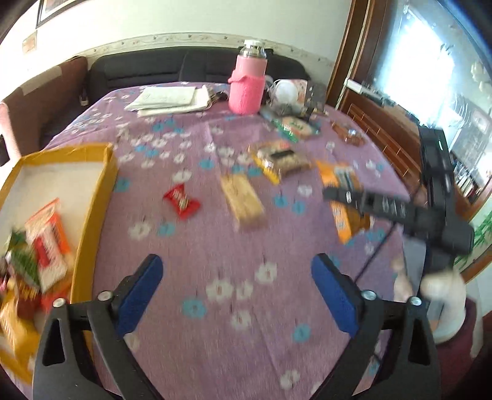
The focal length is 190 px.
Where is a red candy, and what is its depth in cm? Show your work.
Position in the image: (185, 206)
Edge pixels: (171, 188), (193, 214)
Apparent size = √((193 - 171)² + (214 - 188)²) = 34 px
Real size ≈ 4.1 cm
Depth = focal length · real size / apparent size = 190 · 4.1 / 34 = 22.9 cm
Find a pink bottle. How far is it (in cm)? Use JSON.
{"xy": [246, 81], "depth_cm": 35.8}
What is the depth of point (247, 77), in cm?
35.0
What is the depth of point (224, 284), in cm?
17.3
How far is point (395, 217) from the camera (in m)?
0.107
